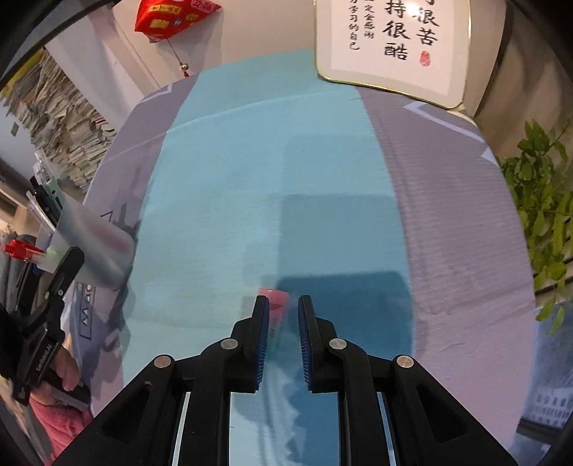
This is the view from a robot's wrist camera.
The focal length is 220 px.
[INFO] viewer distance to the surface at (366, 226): 0.15 metres
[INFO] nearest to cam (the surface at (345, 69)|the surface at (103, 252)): the surface at (103, 252)
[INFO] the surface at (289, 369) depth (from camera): 0.13 metres
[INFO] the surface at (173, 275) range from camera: 0.17 metres
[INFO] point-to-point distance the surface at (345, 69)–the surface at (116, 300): 0.37 metres
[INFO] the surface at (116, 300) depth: 0.17 metres
